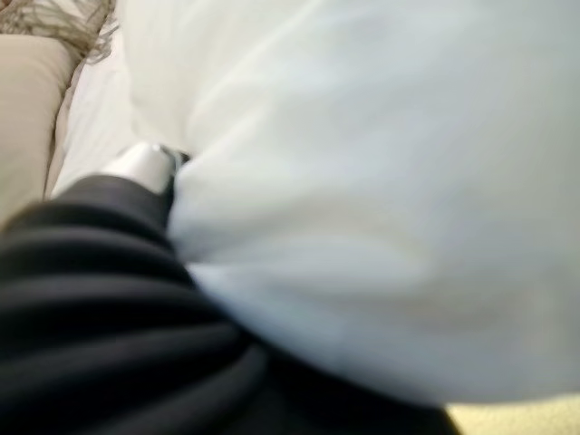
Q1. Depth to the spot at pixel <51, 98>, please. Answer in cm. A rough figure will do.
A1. 62 cm.

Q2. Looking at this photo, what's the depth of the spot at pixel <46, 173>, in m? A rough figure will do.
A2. 0.48 m.

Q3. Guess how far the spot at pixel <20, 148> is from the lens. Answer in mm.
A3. 486 mm.

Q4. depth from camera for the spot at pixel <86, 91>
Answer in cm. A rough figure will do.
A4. 61 cm.

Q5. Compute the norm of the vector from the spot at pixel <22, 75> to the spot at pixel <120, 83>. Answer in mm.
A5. 306 mm.

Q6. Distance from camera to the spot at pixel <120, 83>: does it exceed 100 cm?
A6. No.

